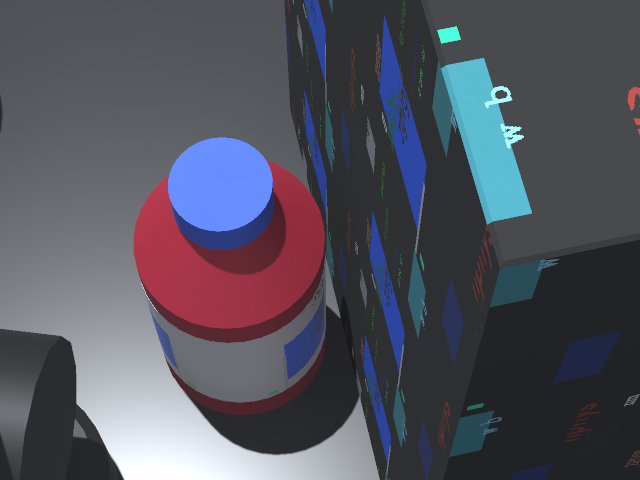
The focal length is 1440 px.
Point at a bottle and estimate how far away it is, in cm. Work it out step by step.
Pixel: (234, 277)
Edges: (140, 276), (325, 276)
Span in pixels = 325 - 140 = 185 px
Actual span ≈ 5.8 cm
Depth = focal length × actual span / span in pixels = 1440 × 5.8 / 185 = 45.1 cm
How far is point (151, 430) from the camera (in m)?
0.512
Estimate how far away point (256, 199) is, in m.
0.410
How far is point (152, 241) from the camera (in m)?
0.436
